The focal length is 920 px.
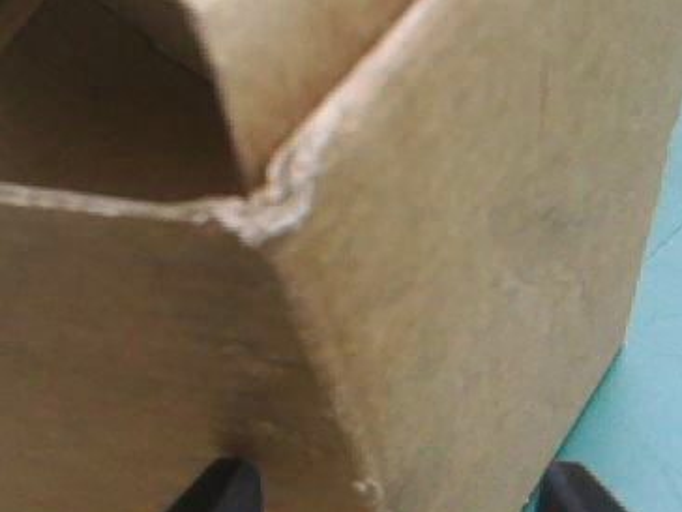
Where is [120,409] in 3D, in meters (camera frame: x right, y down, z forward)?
(-0.028, 0.020, 0.119)

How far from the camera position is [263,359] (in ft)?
0.308

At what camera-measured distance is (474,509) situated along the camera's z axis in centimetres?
18.1

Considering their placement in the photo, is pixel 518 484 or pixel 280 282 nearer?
pixel 280 282

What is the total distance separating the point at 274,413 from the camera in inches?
4.15

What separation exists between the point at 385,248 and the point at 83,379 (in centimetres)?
4.4

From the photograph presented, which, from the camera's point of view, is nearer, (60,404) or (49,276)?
(49,276)

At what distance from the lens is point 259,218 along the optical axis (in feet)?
0.247

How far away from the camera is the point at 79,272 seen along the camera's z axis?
0.089m

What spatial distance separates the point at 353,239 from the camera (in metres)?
0.086

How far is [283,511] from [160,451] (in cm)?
2.2

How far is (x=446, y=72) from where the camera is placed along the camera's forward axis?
88 mm

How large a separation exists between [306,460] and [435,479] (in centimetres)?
3.6

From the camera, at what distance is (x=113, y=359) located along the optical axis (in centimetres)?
10.5

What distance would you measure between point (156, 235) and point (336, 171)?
16 mm

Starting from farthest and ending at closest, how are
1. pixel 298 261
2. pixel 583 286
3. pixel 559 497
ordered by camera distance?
pixel 583 286 > pixel 559 497 > pixel 298 261

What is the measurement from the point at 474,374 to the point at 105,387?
55 mm

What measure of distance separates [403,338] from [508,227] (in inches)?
1.04

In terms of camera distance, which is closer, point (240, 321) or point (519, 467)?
point (240, 321)

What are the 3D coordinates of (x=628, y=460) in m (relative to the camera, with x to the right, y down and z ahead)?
(0.078, 0.055, 0.246)

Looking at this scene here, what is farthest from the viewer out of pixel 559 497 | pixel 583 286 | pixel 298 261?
pixel 583 286

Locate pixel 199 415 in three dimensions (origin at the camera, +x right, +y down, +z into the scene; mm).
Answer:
(-17, 19, 113)

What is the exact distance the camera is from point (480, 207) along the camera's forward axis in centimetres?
11.1
